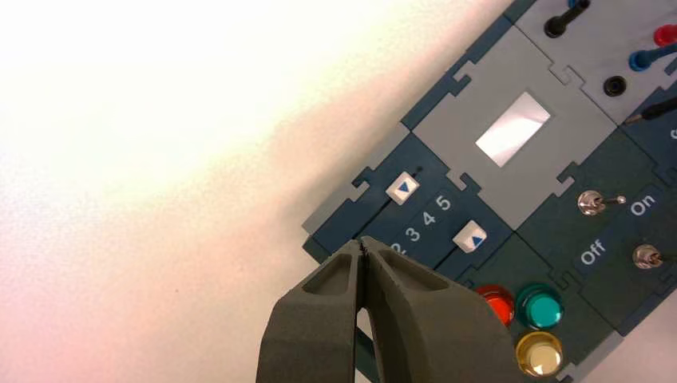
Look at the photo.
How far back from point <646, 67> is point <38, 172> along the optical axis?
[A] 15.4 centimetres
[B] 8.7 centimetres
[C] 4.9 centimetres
B
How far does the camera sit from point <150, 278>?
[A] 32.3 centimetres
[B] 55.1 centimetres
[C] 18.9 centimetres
A
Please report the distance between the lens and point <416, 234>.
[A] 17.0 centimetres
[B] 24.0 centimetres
B
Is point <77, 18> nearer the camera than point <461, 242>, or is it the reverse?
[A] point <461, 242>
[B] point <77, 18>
A
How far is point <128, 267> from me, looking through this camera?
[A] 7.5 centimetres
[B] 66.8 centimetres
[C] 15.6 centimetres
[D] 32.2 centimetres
D
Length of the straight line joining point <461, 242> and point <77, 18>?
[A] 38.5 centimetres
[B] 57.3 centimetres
A
